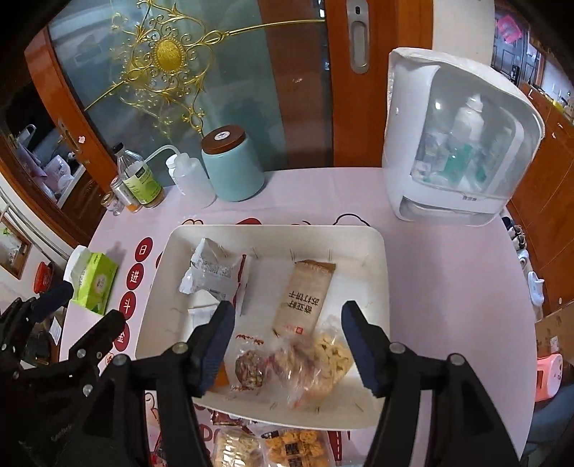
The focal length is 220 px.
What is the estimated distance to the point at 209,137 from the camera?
0.37 meters

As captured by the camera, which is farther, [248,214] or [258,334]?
[248,214]

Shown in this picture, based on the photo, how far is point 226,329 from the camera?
0.334ft

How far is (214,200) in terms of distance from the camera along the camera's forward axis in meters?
0.46

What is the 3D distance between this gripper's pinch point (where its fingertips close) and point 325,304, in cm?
19.7

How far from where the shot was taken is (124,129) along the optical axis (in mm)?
388

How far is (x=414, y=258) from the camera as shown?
330mm

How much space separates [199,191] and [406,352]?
452mm

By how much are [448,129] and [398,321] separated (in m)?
0.29

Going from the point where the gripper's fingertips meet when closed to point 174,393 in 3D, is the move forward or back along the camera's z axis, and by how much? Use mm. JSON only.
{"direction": "back", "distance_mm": 77}

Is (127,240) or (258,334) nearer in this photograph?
(258,334)

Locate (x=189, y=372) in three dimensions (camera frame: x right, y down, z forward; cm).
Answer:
(-3.7, 4.6, 6.6)

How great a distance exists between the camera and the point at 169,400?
49mm

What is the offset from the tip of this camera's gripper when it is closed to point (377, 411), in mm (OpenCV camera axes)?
(97, 143, 47)

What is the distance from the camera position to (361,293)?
1.023 feet

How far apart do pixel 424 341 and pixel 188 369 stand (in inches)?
12.68

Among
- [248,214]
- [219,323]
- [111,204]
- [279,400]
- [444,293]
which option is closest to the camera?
[219,323]

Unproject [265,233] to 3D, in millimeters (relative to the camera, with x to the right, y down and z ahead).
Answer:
(-31, -19, 309)

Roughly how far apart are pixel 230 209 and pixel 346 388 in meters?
0.39

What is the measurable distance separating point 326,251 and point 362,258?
57mm

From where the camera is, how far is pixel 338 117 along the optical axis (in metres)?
0.38

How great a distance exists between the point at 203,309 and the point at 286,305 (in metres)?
0.14

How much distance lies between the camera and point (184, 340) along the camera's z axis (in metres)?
0.31

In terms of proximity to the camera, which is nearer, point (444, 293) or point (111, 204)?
point (444, 293)

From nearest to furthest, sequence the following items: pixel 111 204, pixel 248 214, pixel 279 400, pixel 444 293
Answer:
pixel 279 400, pixel 444 293, pixel 248 214, pixel 111 204

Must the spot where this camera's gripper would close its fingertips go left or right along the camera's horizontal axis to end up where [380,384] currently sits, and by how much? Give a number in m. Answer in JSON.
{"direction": "right", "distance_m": 0.032}

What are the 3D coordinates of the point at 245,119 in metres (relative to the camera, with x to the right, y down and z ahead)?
(-0.093, -0.280, 0.417)
